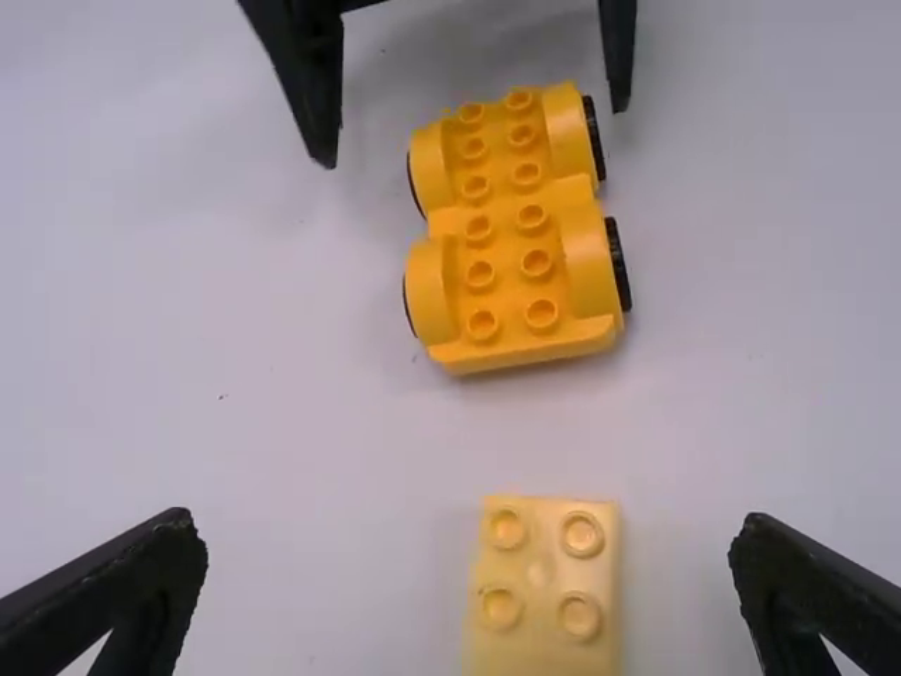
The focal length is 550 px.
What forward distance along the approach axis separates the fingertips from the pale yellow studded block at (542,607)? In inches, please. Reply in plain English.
The pale yellow studded block at (542,607) is 0.4 inches ahead.
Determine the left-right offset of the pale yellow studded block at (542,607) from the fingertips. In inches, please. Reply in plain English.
0.6 inches to the right, approximately.
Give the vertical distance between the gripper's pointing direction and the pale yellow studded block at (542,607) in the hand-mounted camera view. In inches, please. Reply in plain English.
That's 1.1 inches down, gripper frame.
